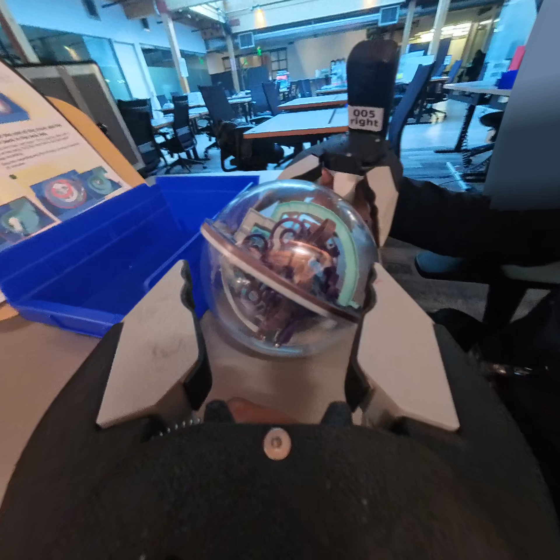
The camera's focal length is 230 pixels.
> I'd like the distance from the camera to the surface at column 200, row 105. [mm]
4519
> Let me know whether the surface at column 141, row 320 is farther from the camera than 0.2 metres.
No.
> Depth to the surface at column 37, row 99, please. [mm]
365
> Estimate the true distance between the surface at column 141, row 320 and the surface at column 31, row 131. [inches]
18.5
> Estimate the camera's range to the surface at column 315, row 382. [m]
0.218
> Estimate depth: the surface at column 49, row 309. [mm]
254
